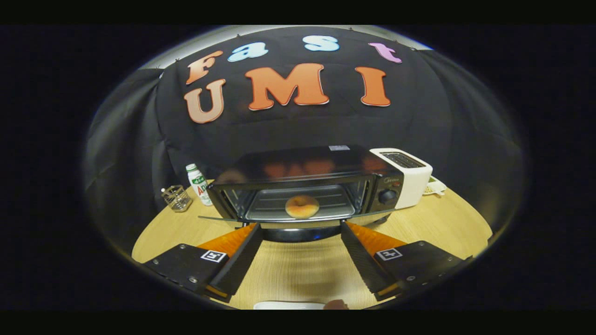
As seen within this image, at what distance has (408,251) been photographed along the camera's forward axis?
0.229 feet

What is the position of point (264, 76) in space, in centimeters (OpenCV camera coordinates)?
(-16.7, -51.5, 54.4)

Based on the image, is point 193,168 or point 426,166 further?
point 193,168

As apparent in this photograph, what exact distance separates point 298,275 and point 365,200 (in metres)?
0.21

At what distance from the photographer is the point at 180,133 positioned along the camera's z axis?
68.7 centimetres

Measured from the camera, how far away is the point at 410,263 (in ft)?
0.18

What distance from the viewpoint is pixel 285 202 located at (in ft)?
1.22

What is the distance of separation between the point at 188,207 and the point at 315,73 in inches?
34.02

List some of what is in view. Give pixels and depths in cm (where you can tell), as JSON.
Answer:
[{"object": "black toaster oven", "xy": [307, 186], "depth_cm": 24.2}, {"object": "white slot toaster", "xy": [409, 177], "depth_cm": 30.0}, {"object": "small white bottle", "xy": [198, 184], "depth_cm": 42.9}, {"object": "round golden bun", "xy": [302, 206], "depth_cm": 32.7}, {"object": "wire basket", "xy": [177, 197]}]

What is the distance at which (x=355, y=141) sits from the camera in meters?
0.70

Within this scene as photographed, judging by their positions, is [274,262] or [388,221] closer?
[274,262]

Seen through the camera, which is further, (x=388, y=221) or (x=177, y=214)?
(x=177, y=214)

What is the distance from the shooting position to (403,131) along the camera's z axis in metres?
0.65

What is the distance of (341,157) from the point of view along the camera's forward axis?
34.4 centimetres

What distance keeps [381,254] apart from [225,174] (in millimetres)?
320

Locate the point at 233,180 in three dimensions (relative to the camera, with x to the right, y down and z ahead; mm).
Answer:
(-124, 15, 262)

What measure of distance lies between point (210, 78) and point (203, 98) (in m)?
0.14

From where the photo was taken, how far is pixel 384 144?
0.69 metres
